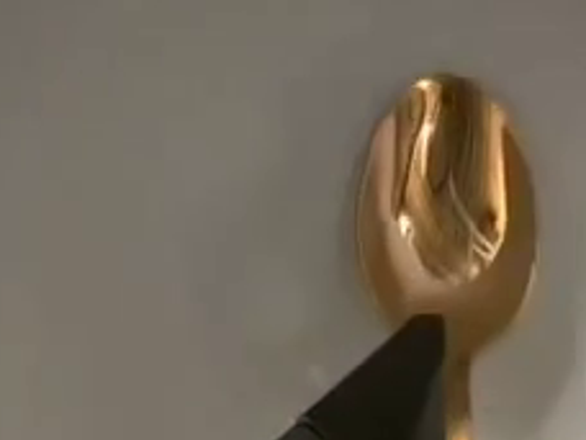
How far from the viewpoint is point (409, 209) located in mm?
158

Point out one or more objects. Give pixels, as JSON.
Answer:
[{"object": "white bowl", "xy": [16, 135]}]

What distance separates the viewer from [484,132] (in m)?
0.16

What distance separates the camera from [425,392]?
8.1 centimetres

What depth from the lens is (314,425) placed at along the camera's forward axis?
0.244ft

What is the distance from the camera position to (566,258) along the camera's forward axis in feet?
0.55

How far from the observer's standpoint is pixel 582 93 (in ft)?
0.55
